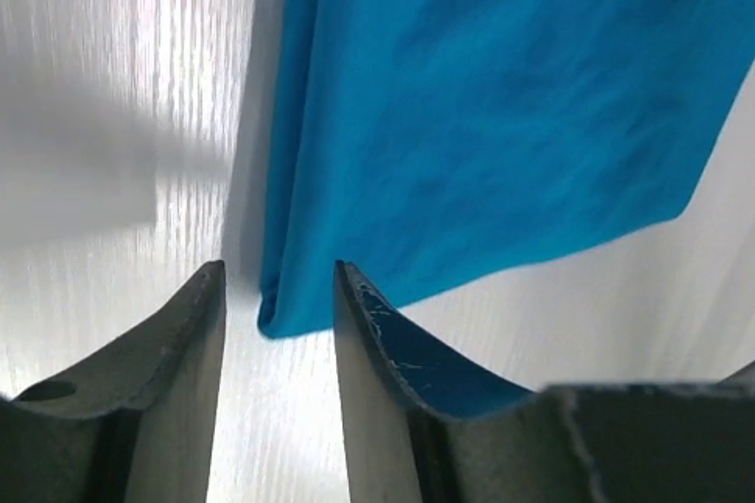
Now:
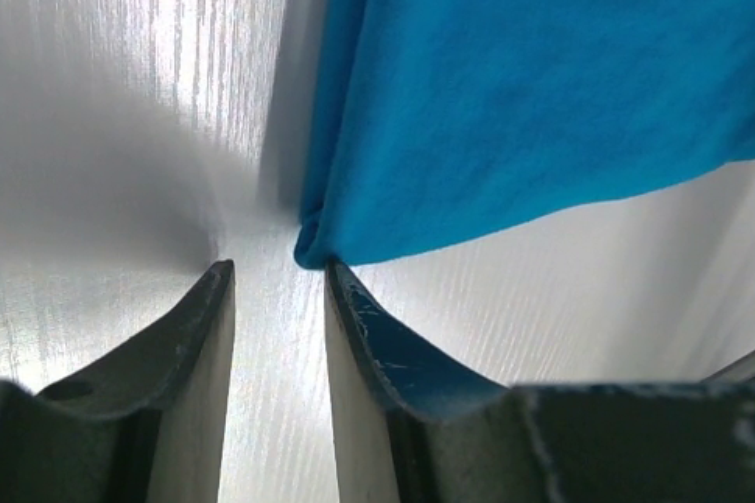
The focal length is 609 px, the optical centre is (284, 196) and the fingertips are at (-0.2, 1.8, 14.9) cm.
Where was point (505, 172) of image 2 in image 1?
[432, 248]
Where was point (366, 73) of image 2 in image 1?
[311, 178]
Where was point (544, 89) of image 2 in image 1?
[459, 180]
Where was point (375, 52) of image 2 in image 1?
[317, 162]
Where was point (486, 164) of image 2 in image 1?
[415, 244]
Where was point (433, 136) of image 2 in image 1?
[367, 225]
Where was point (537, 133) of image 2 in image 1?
[457, 215]
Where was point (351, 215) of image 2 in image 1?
[304, 293]
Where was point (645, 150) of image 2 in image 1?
[557, 222]
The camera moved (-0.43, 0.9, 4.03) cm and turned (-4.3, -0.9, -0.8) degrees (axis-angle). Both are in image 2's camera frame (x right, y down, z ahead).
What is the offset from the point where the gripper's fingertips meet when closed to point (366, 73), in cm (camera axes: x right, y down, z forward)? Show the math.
Match in image 1: (311, 178)
Lens distortion: small
With the camera's turn undone = (311, 178) rotated by (4.3, 0.9, 0.8) degrees = (321, 132)
Disparity in y = 132 − 73 = 59 px
Pixels from centre = 132 − 196 = -64 px
Depth = (focal length × move down − pixels from centre × move ahead) / disparity = (609 × 0.9 − (-64) × 4.03) / 59 = (548.1 − (-257.92)) / 59 = 806.02 / 59 = 13.7 cm
Right of the camera = (x − centre x) × depth / focal length = (366 − 284) × 13.7 / 609 = 1.8 cm
Down from the camera = (y − centre y) × depth / focal length = (73 − 196) × 13.7 / 609 = -2.8 cm
From the fingertips = (right, down, depth) − fingertips = (1.8, -2.8, 13.7) − (-0.2, 1.8, 14.9) = (2.0, -4.6, -1.2) cm
Between the fingers? no
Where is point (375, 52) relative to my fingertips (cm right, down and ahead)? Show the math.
Match in image 1: (317, 162)
Lens distortion: small
With the camera's turn undone = (317, 162) rotated by (4.3, 0.9, 0.8) degrees = (328, 116)
Disparity in y = 116 − 52 = 64 px
Pixels from centre = 116 − 196 = -80 px
Depth = (focal length × move down − pixels from centre × move ahead) / disparity = (609 × 0.9 − (-80) × 4.03) / 64 = (548.1 − (-322.4)) / 64 = 870.5 / 64 = 13.6 cm
Right of the camera = (x − centre x) × depth / focal length = (375 − 284) × 13.6 / 609 = 2.0 cm
Down from the camera = (y − centre y) × depth / focal length = (52 − 196) × 13.6 / 609 = -3.2 cm
From the fingertips = (right, down, depth) − fingertips = (2.0, -3.2, 13.6) − (-0.2, 1.8, 14.9) = (2.2, -5.0, -1.3) cm
Between the fingers? no
